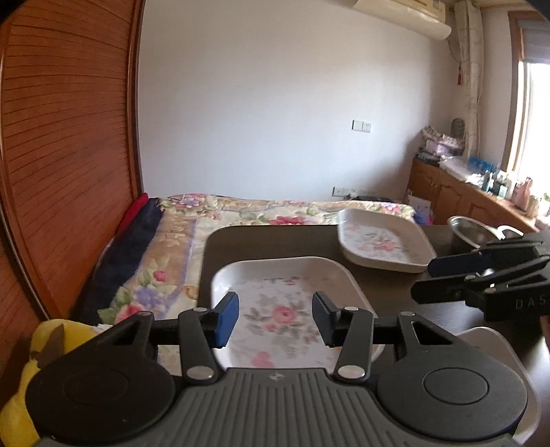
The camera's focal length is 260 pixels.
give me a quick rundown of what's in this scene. it's an indoor room with a dark table holding pale pinkish dishes, and black gripper parts reach in from the bottom and right. behind the table there's a floral patterned surface and a plain pale wall. reddish-brown wood panels stand on the left, and a cluttered wooden cabinet is on the right.
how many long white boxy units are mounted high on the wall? there's one, up near the top right.
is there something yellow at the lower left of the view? yes, there's something yellow in the lower left corner.
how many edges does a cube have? twelve edges
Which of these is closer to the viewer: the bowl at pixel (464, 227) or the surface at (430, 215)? The bowl at pixel (464, 227)
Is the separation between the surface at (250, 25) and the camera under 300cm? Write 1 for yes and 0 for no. 1
